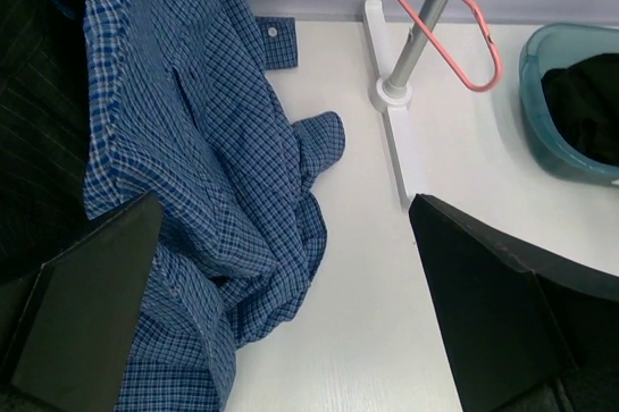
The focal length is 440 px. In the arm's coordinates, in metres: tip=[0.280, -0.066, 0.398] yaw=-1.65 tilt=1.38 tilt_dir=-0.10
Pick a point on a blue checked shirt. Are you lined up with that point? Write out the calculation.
Blue checked shirt: at (191, 128)
Spot straight below the gripper: (259, 340)
Error right in the picture ≈ -0.066 m
Error up in the picture ≈ 0.136 m
Picture right, in the arm's axes = (cos(yaw), sin(yaw)) = (cos(-1.65), sin(-1.65)) = (-0.079, -0.997)
Picture up, in the arm's axes = (-sin(yaw), cos(yaw)) = (0.997, -0.079)
Move = error right * picture right + error up * picture up = -0.066 * (-0.079, -0.997) + 0.136 * (0.997, -0.079) = (0.141, 0.055) m
Goal = tip + move = (0.280, -0.066) + (0.141, 0.055) = (0.421, -0.011) m
Length of the move = sqrt(0.141^2 + 0.055^2) = 0.151 m
Lined up (within 0.02 m)? 0.151 >= 0.02, so no
